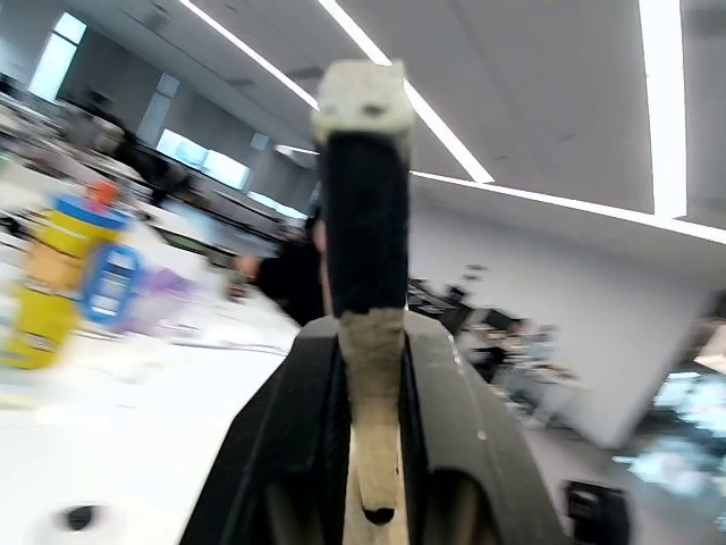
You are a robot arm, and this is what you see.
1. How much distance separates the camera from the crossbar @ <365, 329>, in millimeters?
Estimated at 65 millimeters.
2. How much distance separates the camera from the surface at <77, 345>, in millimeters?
Estimated at 500 millimeters.
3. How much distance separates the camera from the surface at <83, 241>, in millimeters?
Estimated at 393 millimeters.
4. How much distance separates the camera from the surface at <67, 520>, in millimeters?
Estimated at 274 millimeters.
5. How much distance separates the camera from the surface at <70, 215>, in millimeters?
Estimated at 385 millimeters.
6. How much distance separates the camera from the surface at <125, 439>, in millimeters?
Estimated at 385 millimeters.
